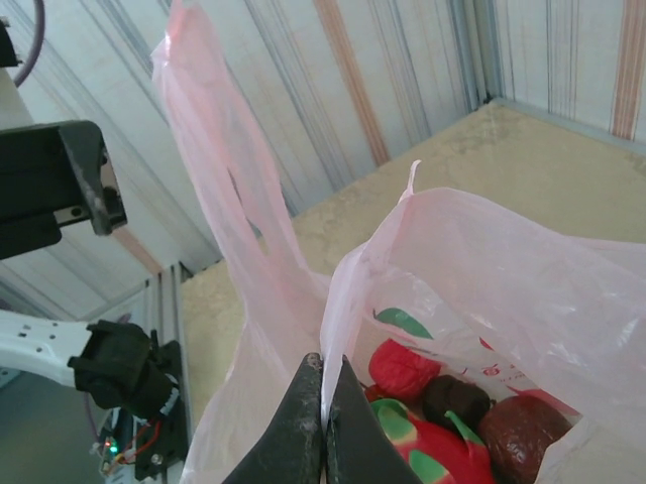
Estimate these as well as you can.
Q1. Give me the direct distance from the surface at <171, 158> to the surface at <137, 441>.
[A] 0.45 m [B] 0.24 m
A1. [A] 0.45 m

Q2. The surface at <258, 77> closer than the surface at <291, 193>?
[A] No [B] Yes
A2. [B] Yes

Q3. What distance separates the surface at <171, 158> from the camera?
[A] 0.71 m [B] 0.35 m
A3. [A] 0.71 m

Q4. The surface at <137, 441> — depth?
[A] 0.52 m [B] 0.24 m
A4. [A] 0.52 m

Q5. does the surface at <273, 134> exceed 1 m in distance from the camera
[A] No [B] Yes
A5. [A] No

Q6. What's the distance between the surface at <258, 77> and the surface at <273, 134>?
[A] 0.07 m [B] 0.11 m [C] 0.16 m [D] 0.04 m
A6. [B] 0.11 m

